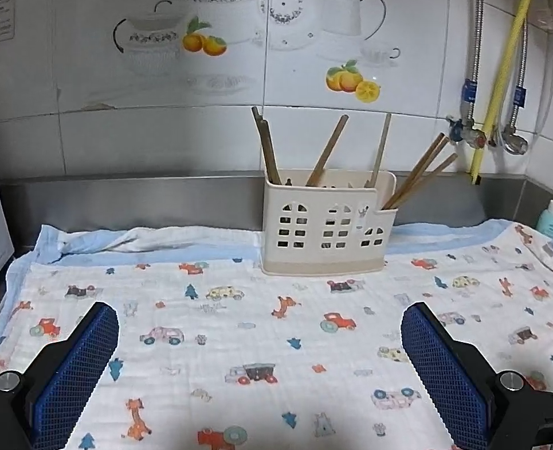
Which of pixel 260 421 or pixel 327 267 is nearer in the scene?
pixel 260 421

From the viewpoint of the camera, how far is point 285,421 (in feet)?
1.002

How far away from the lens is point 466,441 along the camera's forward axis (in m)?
0.065

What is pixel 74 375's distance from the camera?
0.251ft

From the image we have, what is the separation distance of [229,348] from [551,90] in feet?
2.613

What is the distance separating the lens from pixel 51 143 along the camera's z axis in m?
0.481

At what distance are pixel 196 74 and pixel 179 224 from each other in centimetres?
24.2

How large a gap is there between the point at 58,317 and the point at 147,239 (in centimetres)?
19.5

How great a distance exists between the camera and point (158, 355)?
36.2cm

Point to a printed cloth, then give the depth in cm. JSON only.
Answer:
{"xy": [256, 386], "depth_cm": 34.2}

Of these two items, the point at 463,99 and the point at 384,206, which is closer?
the point at 384,206

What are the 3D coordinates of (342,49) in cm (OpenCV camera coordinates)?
(10.8, -27.8, 50.9)

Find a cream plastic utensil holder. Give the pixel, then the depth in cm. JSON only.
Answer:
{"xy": [328, 228], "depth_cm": 48.6}

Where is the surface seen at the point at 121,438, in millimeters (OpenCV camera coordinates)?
(-140, 201, 262)

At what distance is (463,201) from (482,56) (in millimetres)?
303

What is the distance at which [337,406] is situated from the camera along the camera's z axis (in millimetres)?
324

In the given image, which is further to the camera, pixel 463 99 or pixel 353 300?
pixel 463 99

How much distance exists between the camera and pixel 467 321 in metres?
0.436

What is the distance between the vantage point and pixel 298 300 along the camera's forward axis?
0.471 m
